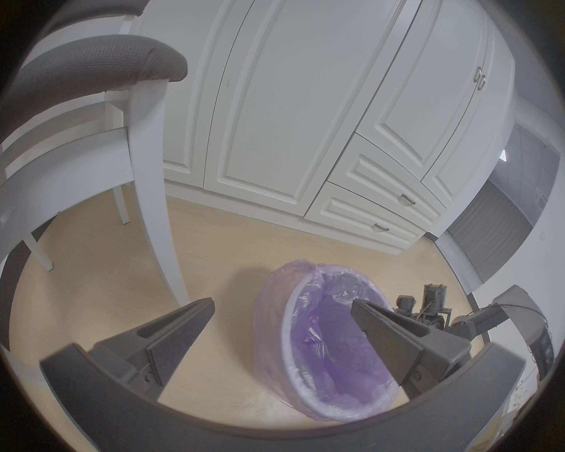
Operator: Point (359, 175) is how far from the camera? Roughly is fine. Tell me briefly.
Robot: Roughly 19 inches.
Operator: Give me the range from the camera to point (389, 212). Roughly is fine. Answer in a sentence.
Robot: Its depth is about 24 inches.
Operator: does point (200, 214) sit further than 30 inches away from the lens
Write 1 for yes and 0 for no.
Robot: 0
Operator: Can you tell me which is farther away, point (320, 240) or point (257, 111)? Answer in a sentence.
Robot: Point (320, 240) lies farther out.
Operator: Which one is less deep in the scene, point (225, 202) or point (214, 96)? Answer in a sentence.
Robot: It's point (214, 96).
